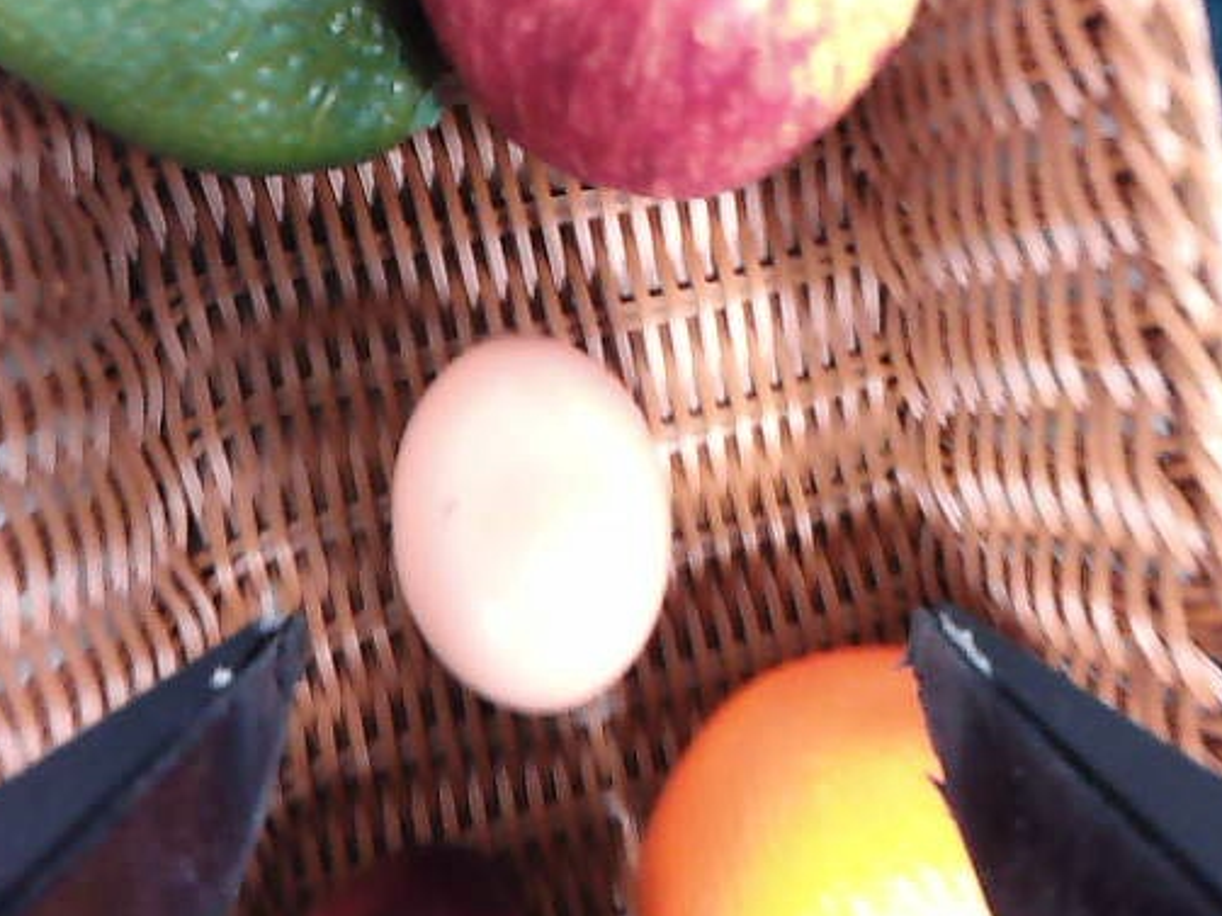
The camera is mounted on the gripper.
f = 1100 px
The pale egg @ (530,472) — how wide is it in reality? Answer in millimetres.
Probably around 42 mm.

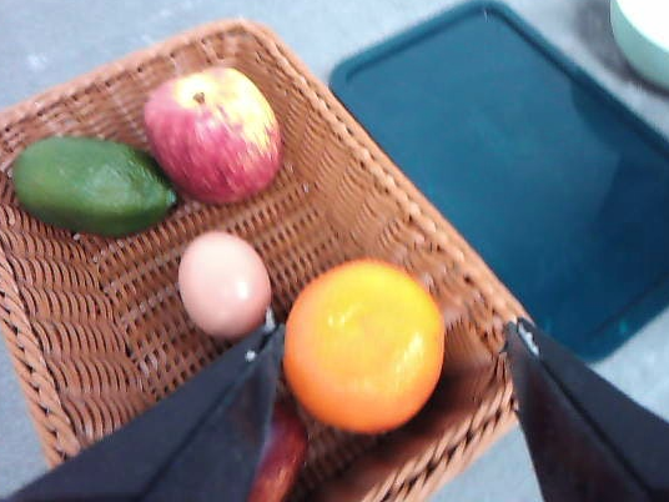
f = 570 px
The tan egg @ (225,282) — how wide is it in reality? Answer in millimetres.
Probably around 45 mm.

